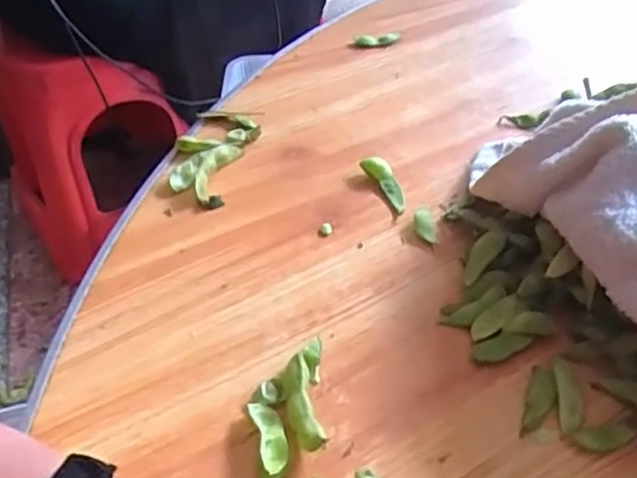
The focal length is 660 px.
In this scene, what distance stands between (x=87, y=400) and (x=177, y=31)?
3.220 feet

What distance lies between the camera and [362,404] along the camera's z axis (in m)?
0.310

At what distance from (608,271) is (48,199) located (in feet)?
4.207

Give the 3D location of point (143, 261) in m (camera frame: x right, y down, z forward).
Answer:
(-0.100, 0.013, 0.384)

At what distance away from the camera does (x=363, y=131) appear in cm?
46.4

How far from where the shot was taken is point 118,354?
0.338 metres

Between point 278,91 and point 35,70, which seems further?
point 35,70

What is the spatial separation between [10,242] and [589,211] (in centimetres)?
143.0

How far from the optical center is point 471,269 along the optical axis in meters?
0.356

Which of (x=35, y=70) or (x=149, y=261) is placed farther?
(x=35, y=70)

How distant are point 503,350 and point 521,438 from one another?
4.6 centimetres

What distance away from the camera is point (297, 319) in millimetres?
347

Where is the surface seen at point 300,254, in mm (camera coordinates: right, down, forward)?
(-10, 9, 382)

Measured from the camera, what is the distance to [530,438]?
11.53 inches

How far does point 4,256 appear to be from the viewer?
1462mm

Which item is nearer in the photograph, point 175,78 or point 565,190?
point 565,190

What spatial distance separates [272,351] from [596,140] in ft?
0.626

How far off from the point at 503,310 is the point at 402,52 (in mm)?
285

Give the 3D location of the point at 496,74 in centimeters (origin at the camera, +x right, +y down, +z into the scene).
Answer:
(14.1, -13.0, 50.9)

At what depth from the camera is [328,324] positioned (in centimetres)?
34.3

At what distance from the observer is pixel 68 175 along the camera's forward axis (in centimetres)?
130.6

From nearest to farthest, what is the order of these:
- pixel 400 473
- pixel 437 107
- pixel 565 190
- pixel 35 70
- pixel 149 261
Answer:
pixel 400 473, pixel 565 190, pixel 149 261, pixel 437 107, pixel 35 70

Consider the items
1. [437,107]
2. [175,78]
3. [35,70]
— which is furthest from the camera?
[175,78]
